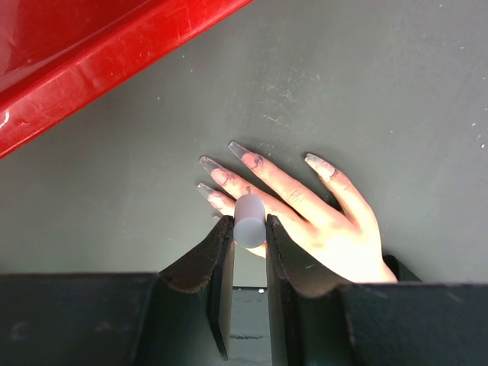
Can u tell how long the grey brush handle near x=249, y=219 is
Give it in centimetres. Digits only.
2.7
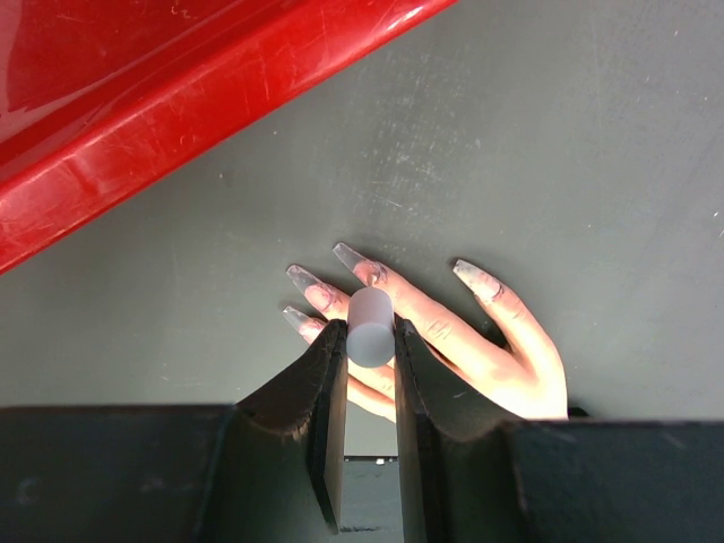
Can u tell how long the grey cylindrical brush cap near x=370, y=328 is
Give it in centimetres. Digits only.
2.7
